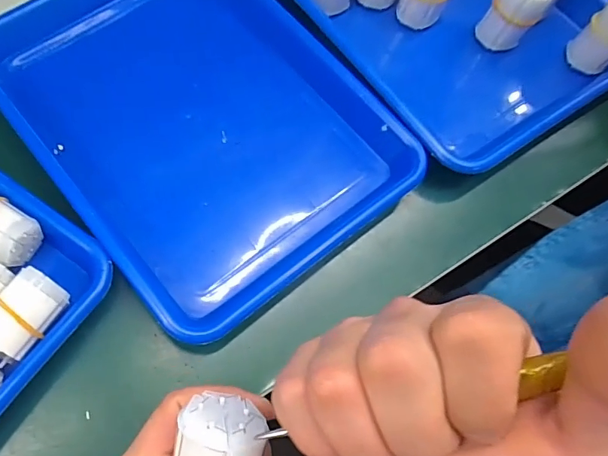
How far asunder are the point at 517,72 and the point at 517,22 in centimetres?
5.9

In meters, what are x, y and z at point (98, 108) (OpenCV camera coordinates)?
(-0.181, -0.104, 0.380)

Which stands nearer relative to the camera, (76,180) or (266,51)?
(76,180)

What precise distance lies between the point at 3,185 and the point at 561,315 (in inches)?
24.14

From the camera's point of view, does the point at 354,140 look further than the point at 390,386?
Yes

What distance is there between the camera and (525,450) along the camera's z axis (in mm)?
147

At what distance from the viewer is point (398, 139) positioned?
39.2 cm

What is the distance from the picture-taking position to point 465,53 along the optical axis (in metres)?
0.506

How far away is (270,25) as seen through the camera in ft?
1.384

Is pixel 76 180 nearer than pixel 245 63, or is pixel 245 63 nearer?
pixel 76 180

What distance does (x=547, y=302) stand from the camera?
0.602 meters

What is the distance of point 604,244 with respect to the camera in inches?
22.34

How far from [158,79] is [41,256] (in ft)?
0.635

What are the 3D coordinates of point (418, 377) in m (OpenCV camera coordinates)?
(0.031, 0.043, 0.132)

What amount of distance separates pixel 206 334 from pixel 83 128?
0.213 metres

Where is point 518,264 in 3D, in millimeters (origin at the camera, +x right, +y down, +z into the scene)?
(256, 49, 612)

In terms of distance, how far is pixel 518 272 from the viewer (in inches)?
24.06

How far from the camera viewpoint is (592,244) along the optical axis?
57.3cm

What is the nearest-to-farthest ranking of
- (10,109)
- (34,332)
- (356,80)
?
(34,332)
(10,109)
(356,80)

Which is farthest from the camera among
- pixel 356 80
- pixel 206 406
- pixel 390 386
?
pixel 356 80

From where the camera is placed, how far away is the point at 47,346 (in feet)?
0.878

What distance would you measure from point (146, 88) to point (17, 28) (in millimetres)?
117

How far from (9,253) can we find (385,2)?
401 millimetres
